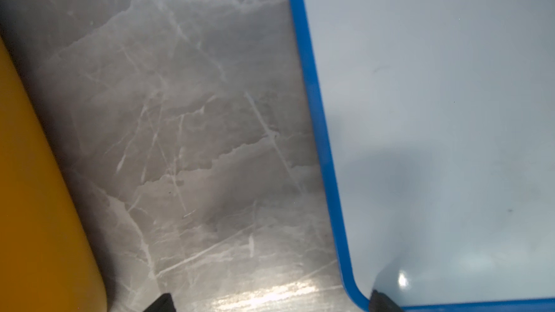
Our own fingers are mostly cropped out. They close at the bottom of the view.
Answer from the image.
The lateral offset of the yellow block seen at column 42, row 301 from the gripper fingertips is 4.2in left.
